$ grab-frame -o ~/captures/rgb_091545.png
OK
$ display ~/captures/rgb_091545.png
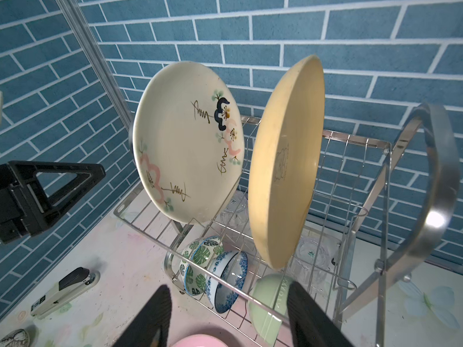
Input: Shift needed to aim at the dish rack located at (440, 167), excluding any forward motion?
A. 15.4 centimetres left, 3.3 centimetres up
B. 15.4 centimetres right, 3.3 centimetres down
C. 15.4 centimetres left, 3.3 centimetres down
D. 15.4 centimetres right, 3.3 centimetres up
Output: D
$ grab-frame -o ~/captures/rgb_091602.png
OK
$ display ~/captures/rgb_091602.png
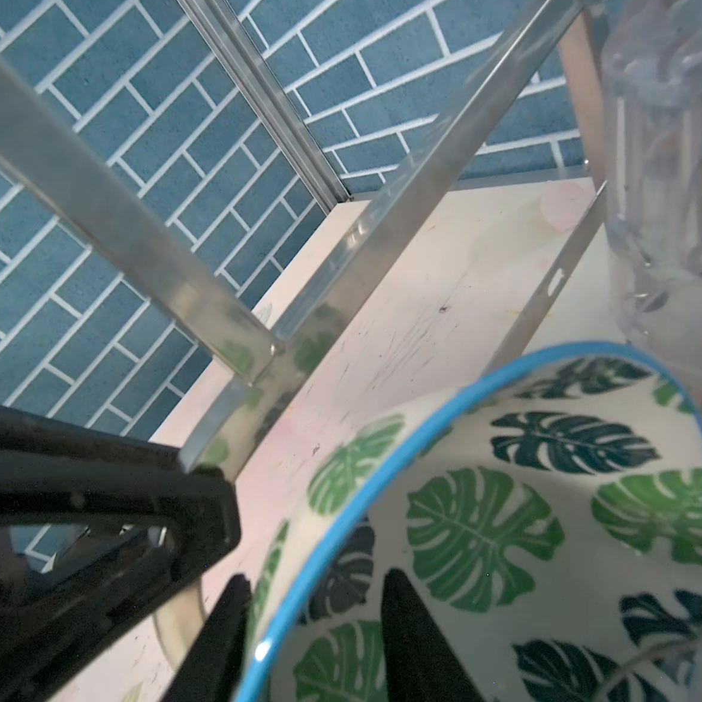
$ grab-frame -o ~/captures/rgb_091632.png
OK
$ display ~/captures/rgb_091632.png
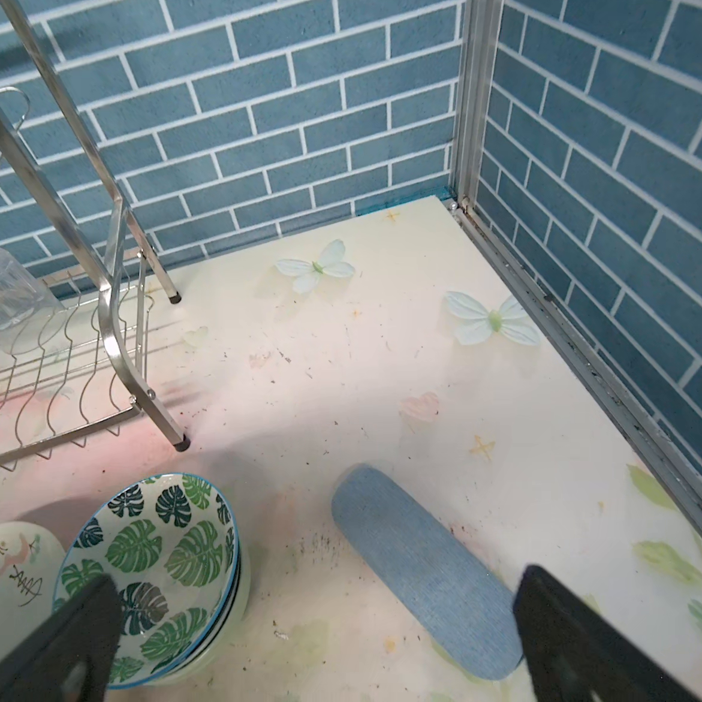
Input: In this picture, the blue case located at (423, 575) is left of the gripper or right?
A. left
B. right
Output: B
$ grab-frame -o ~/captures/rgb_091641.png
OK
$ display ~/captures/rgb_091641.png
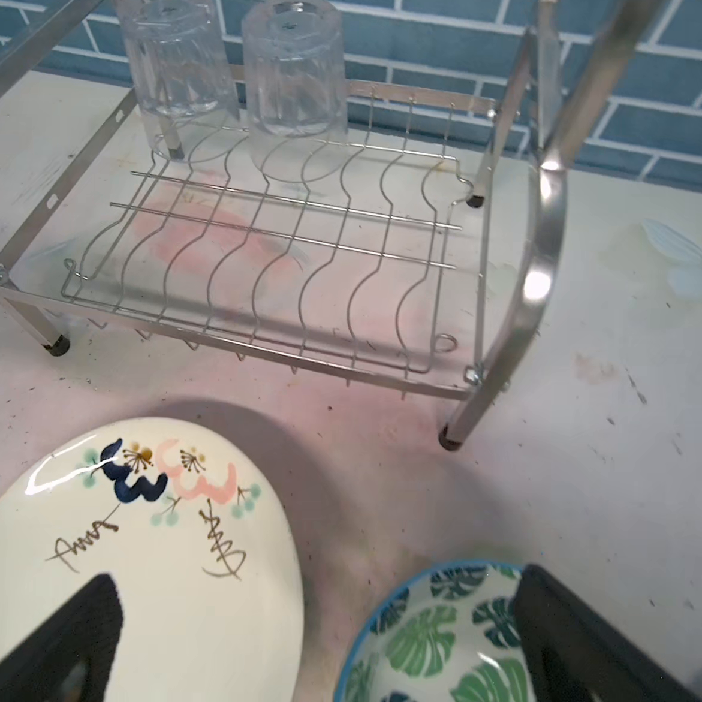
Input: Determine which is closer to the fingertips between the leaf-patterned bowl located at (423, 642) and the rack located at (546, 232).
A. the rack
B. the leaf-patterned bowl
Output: B
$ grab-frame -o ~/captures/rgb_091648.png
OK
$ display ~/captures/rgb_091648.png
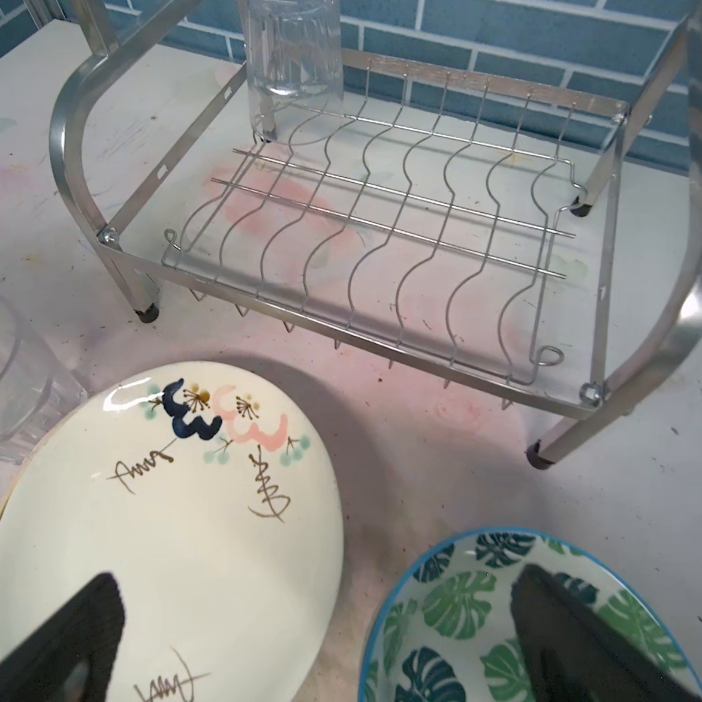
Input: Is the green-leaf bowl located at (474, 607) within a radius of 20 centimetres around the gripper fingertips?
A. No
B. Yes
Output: B
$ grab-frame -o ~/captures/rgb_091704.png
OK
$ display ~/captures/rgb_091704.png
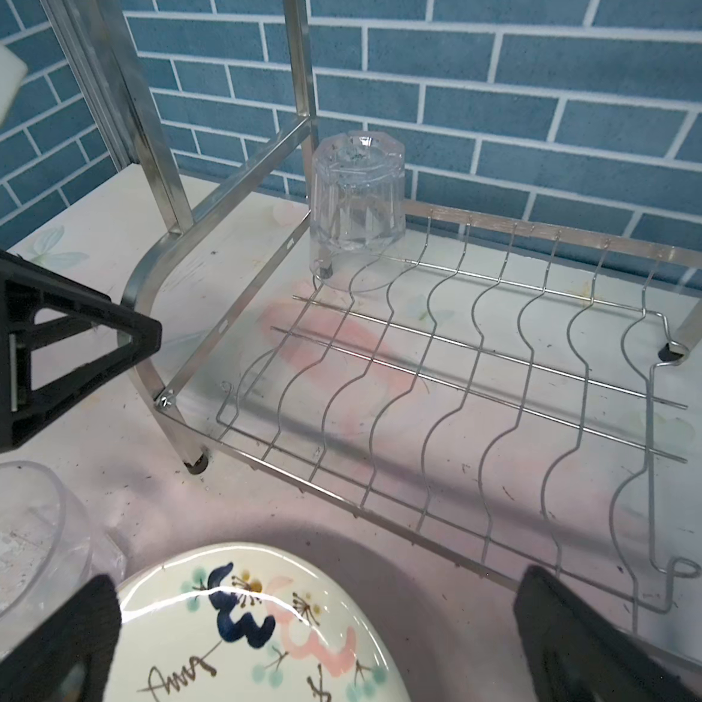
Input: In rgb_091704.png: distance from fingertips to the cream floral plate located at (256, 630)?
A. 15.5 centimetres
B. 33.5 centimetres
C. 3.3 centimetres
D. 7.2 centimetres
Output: A
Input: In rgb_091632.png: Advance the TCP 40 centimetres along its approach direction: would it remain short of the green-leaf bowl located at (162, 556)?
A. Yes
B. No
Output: B
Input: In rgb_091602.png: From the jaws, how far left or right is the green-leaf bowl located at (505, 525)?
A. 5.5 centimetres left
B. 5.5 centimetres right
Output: B
